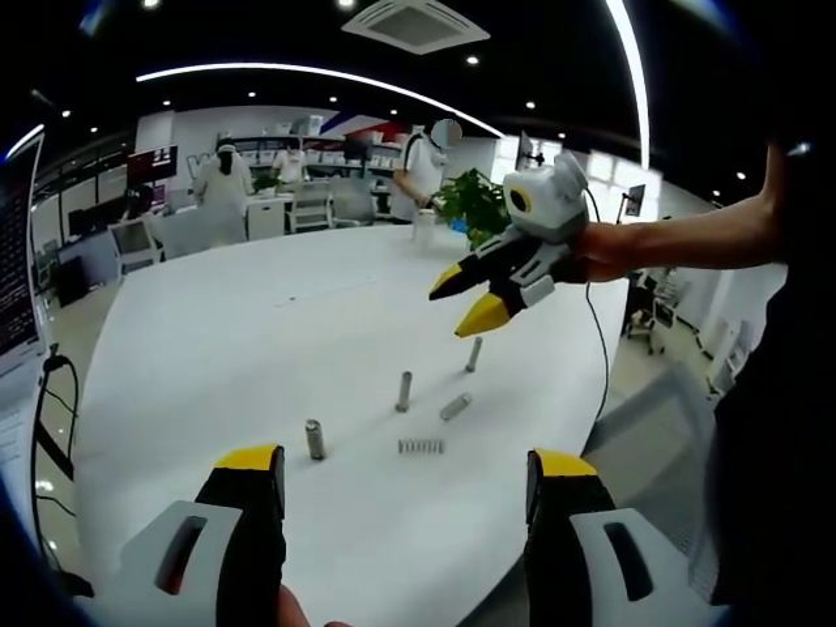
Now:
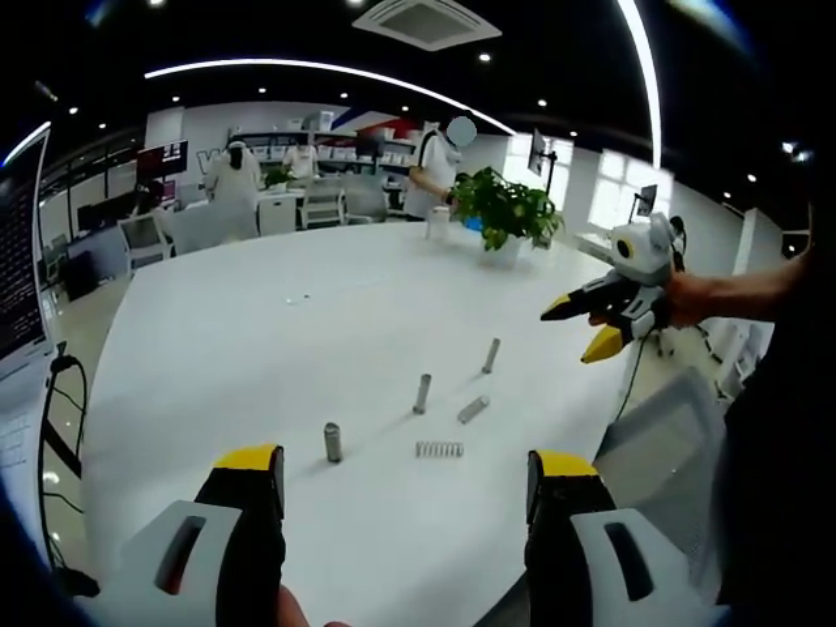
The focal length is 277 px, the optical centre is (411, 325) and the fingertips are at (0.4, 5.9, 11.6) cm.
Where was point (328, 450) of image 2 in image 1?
[311, 447]
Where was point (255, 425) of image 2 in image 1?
[242, 424]
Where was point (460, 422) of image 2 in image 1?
[443, 419]
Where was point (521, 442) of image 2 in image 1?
[507, 439]
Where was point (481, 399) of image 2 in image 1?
[463, 396]
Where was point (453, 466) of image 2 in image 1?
[437, 463]
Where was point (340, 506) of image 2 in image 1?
[325, 502]
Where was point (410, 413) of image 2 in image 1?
[393, 411]
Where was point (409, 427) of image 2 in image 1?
[392, 425]
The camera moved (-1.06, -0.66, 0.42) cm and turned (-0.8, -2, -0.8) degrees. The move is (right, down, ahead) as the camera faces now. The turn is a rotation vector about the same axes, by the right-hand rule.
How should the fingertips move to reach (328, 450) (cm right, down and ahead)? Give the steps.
In image 1: (311, 447)
Lens distortion: too large to triangulate
Depth ≈ 24.3 cm
Right of the camera ≈ -8.1 cm
Down from the camera ≈ 12.1 cm
From the fingertips = (right, down, depth) - fingertips = (-8.1, 12.1, 24.3) - (0.4, 5.9, 11.6) = (-8.5, 6.2, 12.7) cm
Between the fingers? no
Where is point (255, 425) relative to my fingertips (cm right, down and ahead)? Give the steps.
In image 1: (242, 424)
Lens distortion: too large to triangulate
Depth ≈ 27.3 cm
Right of the camera ≈ -18.3 cm
Down from the camera ≈ 11.6 cm
From the fingertips = (right, down, depth) - fingertips = (-18.3, 11.6, 27.3) - (0.4, 5.9, 11.6) = (-18.7, 5.7, 15.7) cm
Between the fingers? no
